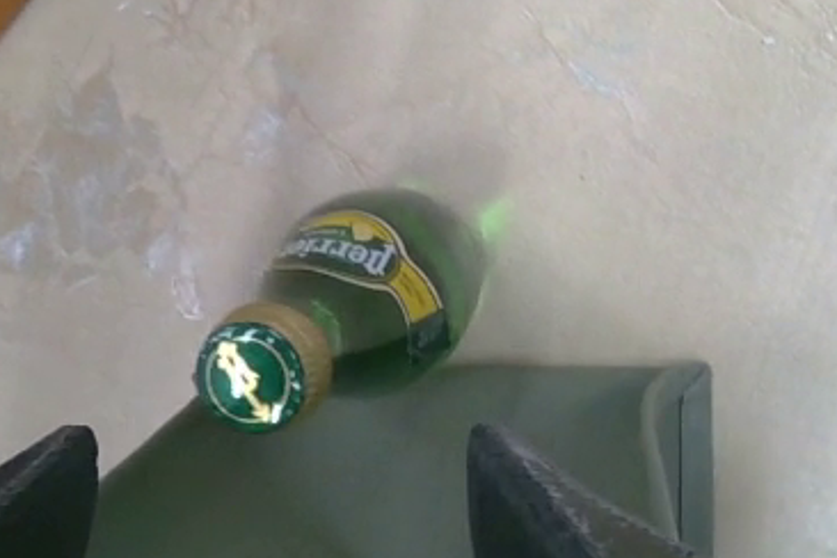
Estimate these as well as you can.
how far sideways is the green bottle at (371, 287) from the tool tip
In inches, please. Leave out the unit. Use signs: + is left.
-0.8
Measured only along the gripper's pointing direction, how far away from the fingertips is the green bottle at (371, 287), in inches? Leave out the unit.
3.2
